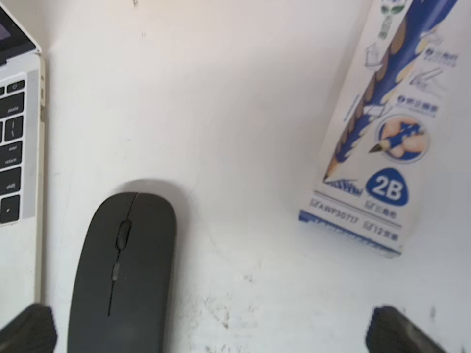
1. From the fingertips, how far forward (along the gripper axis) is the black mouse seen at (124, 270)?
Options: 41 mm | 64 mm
64 mm
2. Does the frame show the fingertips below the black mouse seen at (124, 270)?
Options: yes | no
yes
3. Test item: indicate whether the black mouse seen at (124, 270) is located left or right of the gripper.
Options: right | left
left
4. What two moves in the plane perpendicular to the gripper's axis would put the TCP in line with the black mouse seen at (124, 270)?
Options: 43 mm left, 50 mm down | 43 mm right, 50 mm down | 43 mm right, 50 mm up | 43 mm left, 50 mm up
43 mm left, 50 mm down
